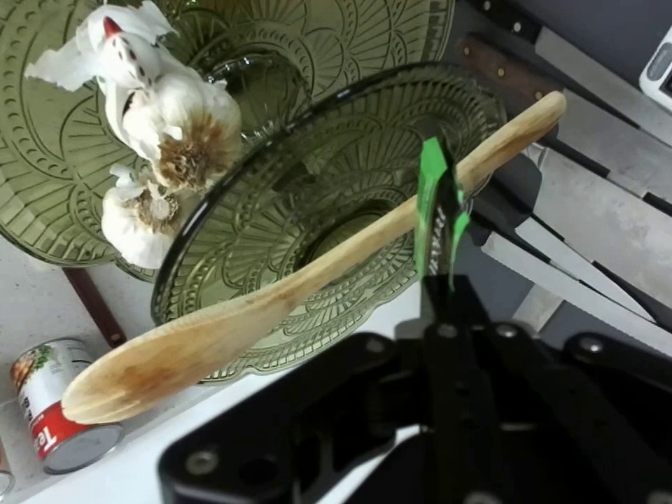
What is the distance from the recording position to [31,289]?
1.526ft

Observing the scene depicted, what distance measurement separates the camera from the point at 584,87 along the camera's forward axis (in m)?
0.41

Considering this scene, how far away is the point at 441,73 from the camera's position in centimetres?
21.5

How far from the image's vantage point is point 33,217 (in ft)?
0.93

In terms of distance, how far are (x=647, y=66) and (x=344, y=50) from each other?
8.32 inches

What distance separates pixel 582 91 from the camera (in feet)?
1.37

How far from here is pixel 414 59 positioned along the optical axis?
0.38 meters

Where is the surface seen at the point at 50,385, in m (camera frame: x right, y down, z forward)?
(-0.269, 0.126, 0.492)

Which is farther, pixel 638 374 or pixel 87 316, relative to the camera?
pixel 87 316

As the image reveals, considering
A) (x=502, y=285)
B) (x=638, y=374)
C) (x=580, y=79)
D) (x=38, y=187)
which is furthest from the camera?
(x=502, y=285)

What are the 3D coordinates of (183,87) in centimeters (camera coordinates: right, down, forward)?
(-6.5, -7.0, 22.0)

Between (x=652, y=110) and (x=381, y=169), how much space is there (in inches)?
10.26

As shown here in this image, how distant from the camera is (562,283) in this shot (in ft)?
1.72

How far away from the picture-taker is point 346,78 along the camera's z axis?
35.4 centimetres

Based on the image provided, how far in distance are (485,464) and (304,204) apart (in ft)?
0.54

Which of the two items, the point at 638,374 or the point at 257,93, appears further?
the point at 257,93

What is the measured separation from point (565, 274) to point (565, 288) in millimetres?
18

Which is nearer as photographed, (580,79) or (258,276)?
(258,276)

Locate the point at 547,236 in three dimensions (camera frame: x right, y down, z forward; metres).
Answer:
(0.214, -0.016, 0.514)

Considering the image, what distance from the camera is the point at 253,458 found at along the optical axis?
8.7 centimetres

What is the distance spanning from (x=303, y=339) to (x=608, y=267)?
30.5 centimetres

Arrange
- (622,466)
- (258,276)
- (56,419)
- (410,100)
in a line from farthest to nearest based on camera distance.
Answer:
1. (56,419)
2. (258,276)
3. (410,100)
4. (622,466)

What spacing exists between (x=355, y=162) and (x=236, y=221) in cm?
6.0
